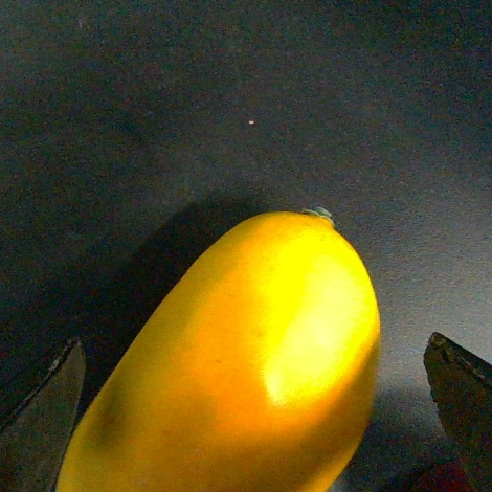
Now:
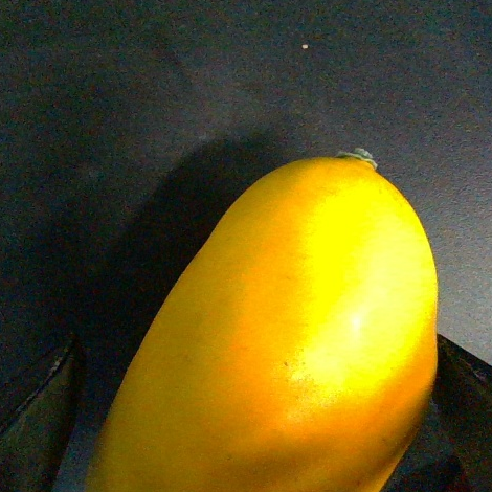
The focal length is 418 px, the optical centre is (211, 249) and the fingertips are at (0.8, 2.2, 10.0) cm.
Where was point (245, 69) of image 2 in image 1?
[199, 143]
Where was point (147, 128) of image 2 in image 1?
[121, 197]
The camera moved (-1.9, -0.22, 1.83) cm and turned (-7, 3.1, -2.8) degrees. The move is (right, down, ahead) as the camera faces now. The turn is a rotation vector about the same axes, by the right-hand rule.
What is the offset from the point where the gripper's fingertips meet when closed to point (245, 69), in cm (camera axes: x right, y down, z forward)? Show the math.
Same point in image 1: (199, 143)
Lens distortion: small
With the camera's turn undone = (199, 143) rotated by (7, -3.1, 2.8) degrees = (182, 85)
Parallax in x = 182 − 245 = -63 px
Pixels from centre = 182 − 211 = -29 px
Depth = (focal length × move right − pixels from centre × move ahead) ÷ parallax = (418 × (-1.9) − (-29) × 1.83) ÷ (-63) = (-794.2 − (-53.07)) ÷ (-63) = -741.13 ÷ (-63) = 11.8 cm
Right of the camera = (x − centre x) × depth ÷ focal length = (245 − 211) × 11.8 ÷ 418 = 1.0 cm
Down from the camera = (y − centre y) × depth ÷ focal length = (69 − 249) × 11.8 ÷ 418 = -5.1 cm
From the fingertips = (right, down, depth) − fingertips = (1.0, -5.1, 11.8) − (0.8, 2.2, 10.0) = (0.2, -7.3, 1.8) cm
If I closed now, would that point be between the fingertips? no
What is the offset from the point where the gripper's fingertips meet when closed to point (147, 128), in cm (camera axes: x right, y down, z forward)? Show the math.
Same point in image 1: (121, 197)
Lens distortion: small
With the camera's turn undone = (121, 197) rotated by (7, -3.1, 2.8) degrees = (99, 138)
Parallax in x = 99 − 147 = -48 px
Pixels from centre = 99 − 211 = -112 px
Depth = (focal length × move right − pixels from centre × move ahead) ÷ parallax = (418 × (-1.9) − (-112) × 1.83) ÷ (-48) = (-794.2 − (-204.96)) ÷ (-48) = -589.24 ÷ (-48) = 12.3 cm
Right of the camera = (x − centre x) × depth ÷ focal length = (147 − 211) × 12.3 ÷ 418 = -1.9 cm
Down from the camera = (y − centre y) × depth ÷ focal length = (128 − 249) × 12.3 ÷ 418 = -3.6 cm
From the fingertips = (right, down, depth) − fingertips = (-1.9, -3.6, 12.3) − (0.8, 2.2, 10.0) = (-2.7, -5.8, 2.3) cm
If I closed now, would that point be between the fingertips? no
